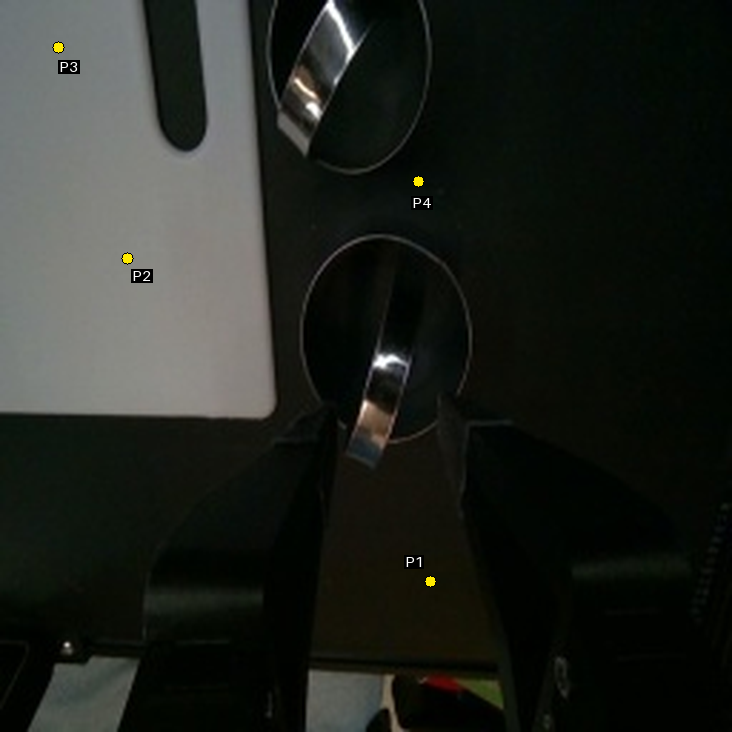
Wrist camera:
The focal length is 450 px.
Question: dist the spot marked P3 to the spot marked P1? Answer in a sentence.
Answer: The 3D distance between the spot marked P3 and the spot marked P1 comes to 282 mm.

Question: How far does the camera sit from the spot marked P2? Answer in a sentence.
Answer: The distance from the camera to the spot marked P2 is 221 mm.

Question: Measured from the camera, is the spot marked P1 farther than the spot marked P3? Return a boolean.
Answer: True

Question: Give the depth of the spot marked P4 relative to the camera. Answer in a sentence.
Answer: The z-distance from the camera to the spot marked P4 is 203 mm.

